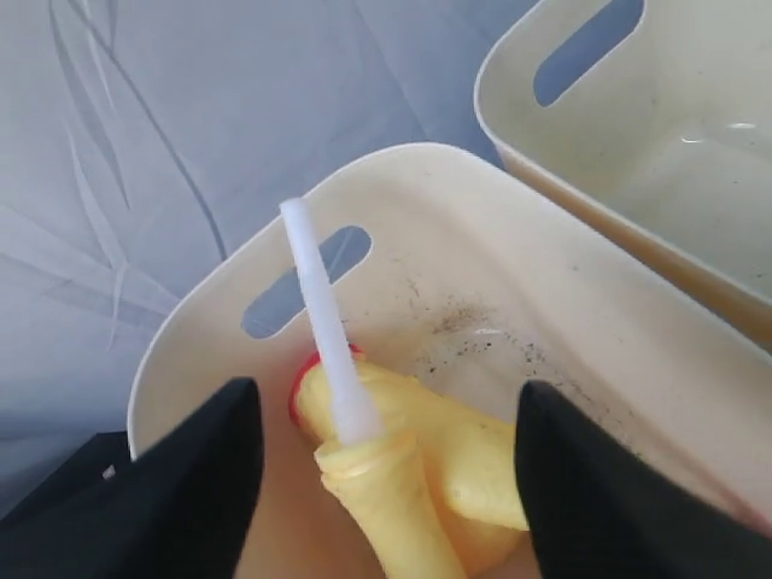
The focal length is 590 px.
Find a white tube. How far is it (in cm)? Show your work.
Position in the image: (355, 413)
Endpoints: (295, 199), (362, 441)
Span in the image = sqrt((362 - 295)^2 + (441 - 199)^2) = 251 px
Physical span ≈ 10.0 cm
Depth = focal length * physical span / span in the image = 590 * 10.0 / 251 = 23.5 cm
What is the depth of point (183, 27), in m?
0.365
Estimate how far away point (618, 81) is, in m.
0.333
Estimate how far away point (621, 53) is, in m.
0.325
